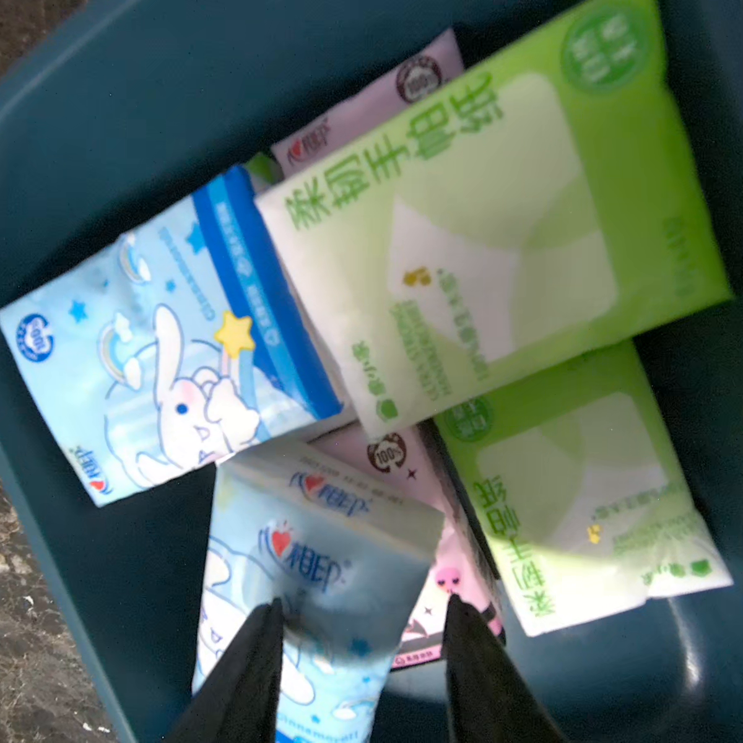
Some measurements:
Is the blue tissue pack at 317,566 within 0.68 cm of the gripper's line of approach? No.
